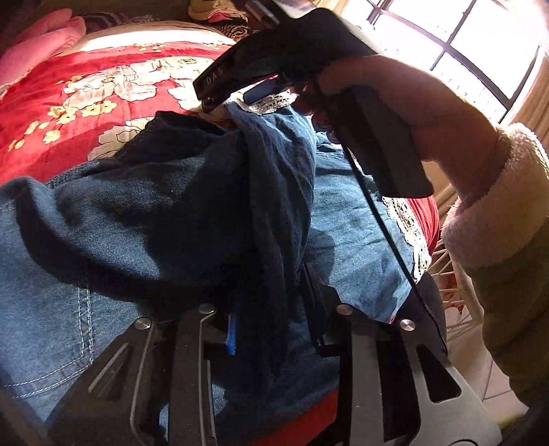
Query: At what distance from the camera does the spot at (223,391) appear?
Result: It's roughly 72 millimetres from the lens.
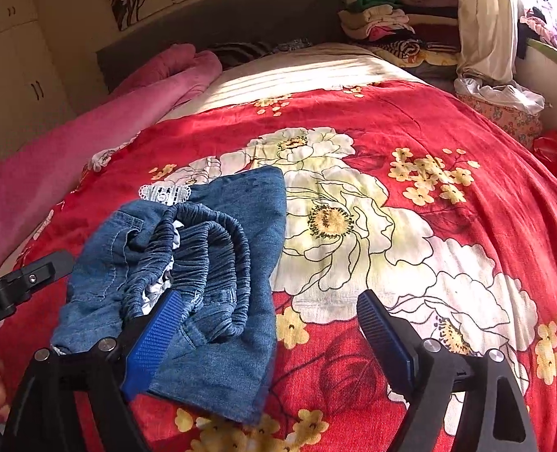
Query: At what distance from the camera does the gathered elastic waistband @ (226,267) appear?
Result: It's roughly 168 millimetres from the lens.
